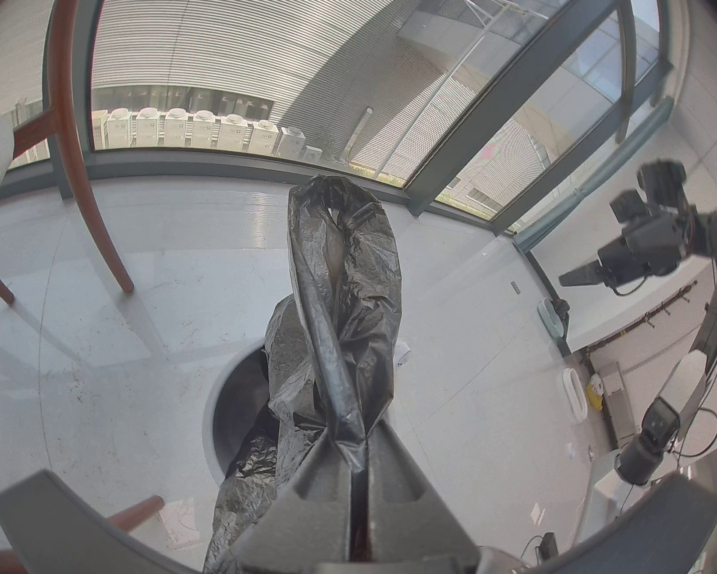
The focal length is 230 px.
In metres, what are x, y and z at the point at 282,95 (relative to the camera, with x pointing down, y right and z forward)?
(-0.633, -0.242, 0.595)

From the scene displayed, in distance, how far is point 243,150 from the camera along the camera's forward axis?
27.03 inches

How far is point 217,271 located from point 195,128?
0.493 meters

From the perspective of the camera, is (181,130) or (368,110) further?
(368,110)

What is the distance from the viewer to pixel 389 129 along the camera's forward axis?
0.884m

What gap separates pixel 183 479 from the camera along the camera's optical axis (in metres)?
0.247

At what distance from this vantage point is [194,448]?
290 mm

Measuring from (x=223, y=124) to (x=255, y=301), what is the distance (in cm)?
59.8

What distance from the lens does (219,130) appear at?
58.8 centimetres

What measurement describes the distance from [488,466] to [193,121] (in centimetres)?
146.2

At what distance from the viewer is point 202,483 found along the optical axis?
0.855 feet

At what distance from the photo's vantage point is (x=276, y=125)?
67.4cm

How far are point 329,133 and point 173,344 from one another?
2.857ft

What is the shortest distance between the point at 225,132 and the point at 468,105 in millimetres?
1097

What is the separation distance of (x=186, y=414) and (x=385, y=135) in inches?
46.07

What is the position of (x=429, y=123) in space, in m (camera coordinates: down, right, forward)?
(-0.779, 0.338, 0.926)

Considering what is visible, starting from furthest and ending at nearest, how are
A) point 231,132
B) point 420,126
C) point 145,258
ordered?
point 420,126
point 231,132
point 145,258

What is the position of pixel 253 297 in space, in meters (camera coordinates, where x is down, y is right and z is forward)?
(0.025, -0.262, 0.536)

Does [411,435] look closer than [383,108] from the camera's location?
Yes

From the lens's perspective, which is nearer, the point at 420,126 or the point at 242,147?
the point at 242,147

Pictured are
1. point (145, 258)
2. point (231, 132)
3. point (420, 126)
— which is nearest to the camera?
point (145, 258)

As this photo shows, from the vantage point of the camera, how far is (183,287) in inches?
17.68

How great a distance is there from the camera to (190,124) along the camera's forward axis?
51.8 cm
